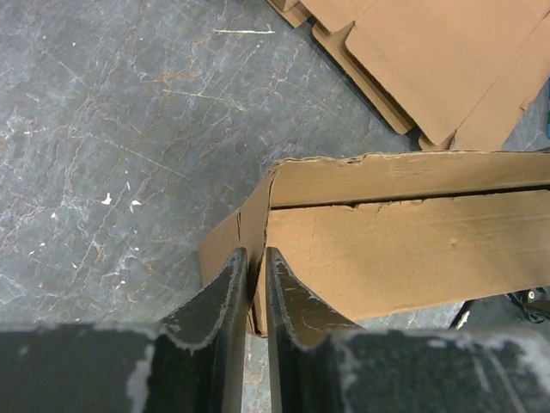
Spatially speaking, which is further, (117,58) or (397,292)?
(117,58)

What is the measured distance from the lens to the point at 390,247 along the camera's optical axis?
0.658ft

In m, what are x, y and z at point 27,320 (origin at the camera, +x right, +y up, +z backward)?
(-0.206, -0.095, -0.298)

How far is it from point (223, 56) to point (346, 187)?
270mm

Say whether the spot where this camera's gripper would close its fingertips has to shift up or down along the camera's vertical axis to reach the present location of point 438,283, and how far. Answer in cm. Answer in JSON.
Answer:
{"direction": "down", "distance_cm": 2.4}

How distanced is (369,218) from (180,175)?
0.214m

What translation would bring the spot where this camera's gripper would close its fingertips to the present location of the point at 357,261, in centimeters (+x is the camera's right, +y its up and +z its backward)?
(5.0, -0.9, -4.4)

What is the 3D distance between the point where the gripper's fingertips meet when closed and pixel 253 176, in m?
0.235

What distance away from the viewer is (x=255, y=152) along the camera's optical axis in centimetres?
38.3

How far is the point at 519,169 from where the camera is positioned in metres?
0.205

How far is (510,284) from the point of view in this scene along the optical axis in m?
0.224

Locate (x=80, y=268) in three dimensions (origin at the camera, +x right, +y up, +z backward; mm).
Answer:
(-170, -54, -316)

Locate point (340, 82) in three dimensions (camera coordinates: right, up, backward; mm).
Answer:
(75, 142, -428)

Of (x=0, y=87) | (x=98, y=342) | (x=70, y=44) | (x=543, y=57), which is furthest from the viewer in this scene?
(x=543, y=57)

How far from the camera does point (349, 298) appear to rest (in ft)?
0.621

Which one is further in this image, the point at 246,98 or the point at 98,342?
the point at 246,98

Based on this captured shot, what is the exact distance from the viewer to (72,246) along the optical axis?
317 mm

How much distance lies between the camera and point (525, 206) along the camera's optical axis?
23.5 cm

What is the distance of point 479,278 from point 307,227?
111mm

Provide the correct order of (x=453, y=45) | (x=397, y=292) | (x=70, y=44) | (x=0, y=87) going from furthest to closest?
1. (x=453, y=45)
2. (x=70, y=44)
3. (x=0, y=87)
4. (x=397, y=292)

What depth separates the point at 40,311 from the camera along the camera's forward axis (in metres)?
0.302

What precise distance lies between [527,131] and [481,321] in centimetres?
26.2

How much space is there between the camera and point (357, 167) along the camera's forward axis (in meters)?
0.173

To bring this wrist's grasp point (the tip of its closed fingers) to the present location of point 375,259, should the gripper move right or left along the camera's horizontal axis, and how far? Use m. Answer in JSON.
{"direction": "right", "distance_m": 0.061}

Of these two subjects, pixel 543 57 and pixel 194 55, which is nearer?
pixel 194 55

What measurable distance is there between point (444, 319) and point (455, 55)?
326mm

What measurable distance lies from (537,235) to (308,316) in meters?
0.220
